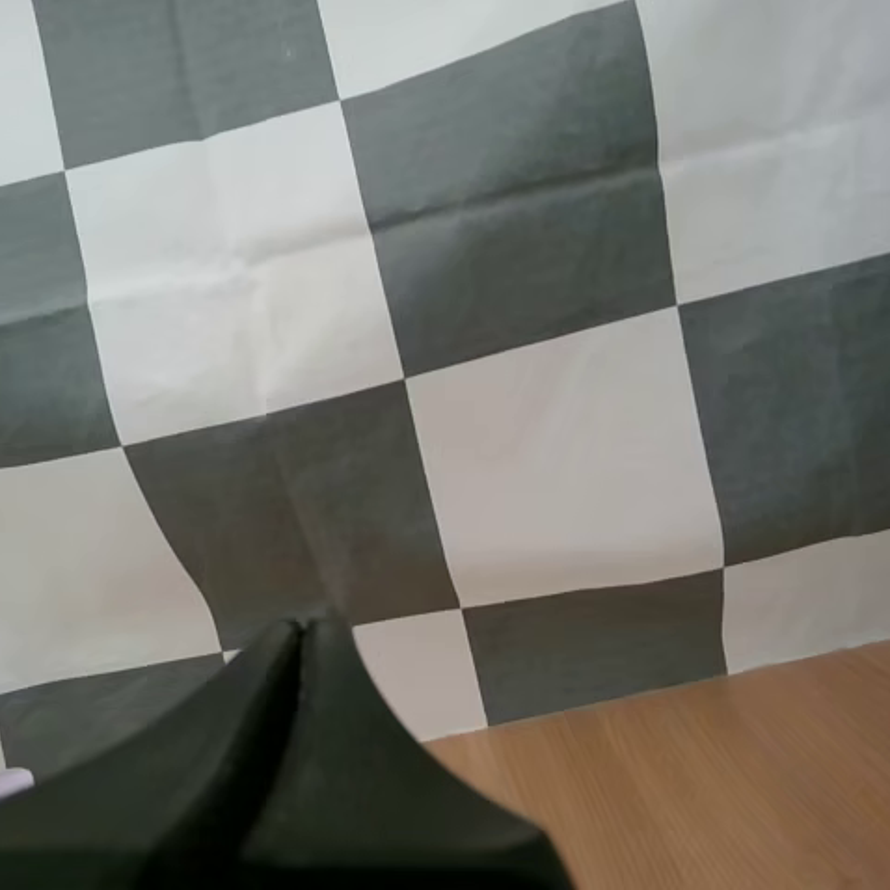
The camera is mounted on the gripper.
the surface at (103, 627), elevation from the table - 119 mm
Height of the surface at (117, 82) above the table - 423 mm
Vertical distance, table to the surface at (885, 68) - 338 mm
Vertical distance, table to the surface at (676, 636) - 39 mm
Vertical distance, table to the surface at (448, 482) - 172 mm
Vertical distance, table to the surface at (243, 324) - 281 mm
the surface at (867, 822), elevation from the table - 0 mm
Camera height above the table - 275 mm
